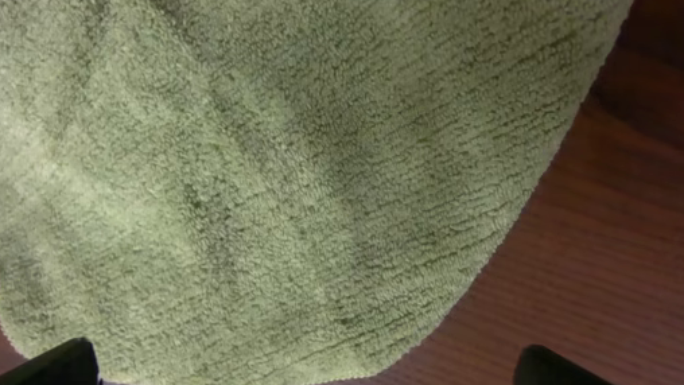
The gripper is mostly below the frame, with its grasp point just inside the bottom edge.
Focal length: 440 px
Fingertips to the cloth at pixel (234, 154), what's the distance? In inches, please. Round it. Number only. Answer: 3
